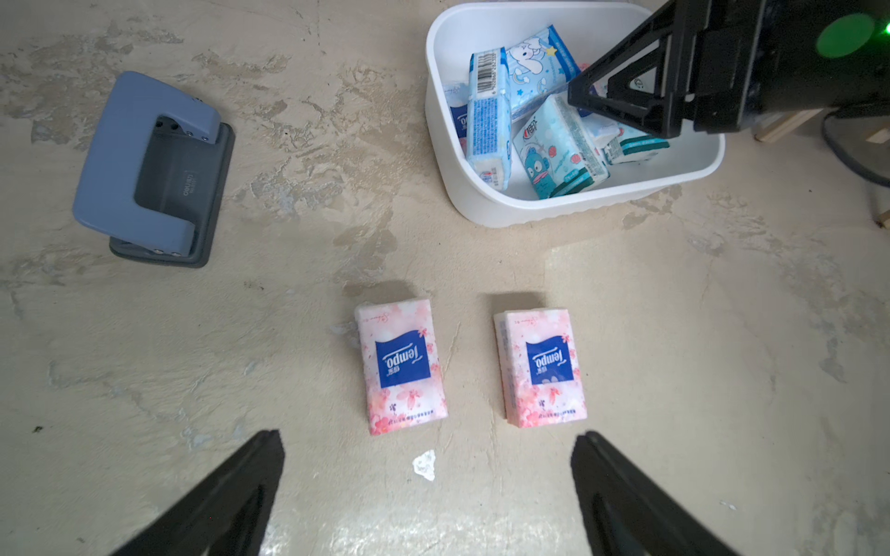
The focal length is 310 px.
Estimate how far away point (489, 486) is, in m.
0.22
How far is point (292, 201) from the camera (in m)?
0.24
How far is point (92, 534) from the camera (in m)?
0.17
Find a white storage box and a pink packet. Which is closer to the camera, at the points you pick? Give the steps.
White storage box: at (471, 28), depth ~ 25.3 cm
Pink packet: at (400, 354), depth ~ 19.6 cm
Compare the depths: 19.6 < 25.3
Answer: pink packet
